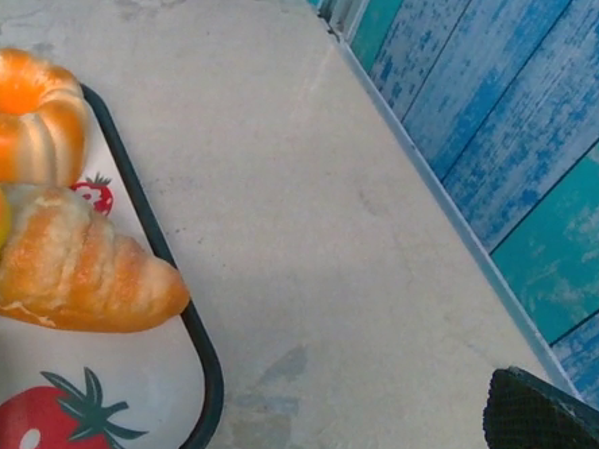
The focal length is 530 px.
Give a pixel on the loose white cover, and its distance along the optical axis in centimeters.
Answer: No loose white cover visible.
Can the camera see the croissant right now?
Answer: Yes.
